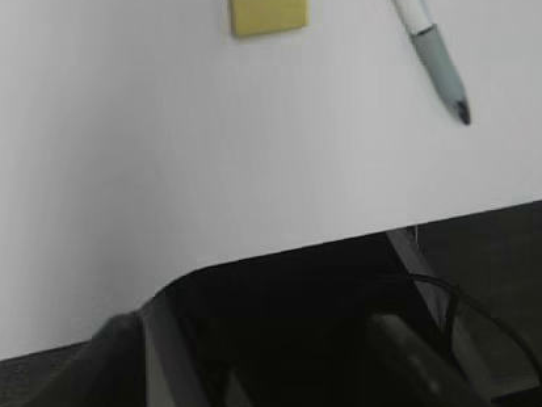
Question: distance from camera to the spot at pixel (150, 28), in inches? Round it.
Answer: approx. 10 in

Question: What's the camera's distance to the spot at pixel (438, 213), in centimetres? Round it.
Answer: approx. 33 cm

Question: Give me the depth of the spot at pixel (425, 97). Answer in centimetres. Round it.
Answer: approx. 31 cm

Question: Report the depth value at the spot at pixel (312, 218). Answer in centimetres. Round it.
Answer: approx. 31 cm

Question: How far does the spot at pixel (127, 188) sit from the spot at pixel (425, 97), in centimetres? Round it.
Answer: approx. 15 cm

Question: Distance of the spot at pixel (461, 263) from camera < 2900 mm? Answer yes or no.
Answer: yes

